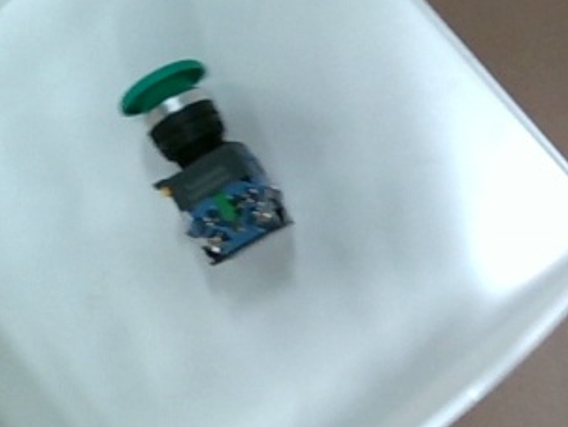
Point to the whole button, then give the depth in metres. (204, 170), 0.293 m
